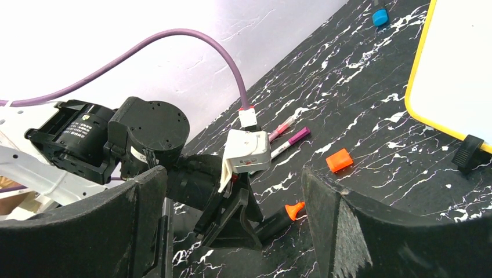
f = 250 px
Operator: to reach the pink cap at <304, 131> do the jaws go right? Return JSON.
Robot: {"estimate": true}
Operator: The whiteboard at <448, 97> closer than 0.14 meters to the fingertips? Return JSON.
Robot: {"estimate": false}
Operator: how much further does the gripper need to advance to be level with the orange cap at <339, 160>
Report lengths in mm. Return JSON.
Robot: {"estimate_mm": 121}
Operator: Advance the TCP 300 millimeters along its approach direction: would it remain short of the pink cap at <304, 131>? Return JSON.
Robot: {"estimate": false}
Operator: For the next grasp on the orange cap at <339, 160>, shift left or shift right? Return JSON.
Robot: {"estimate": "right"}
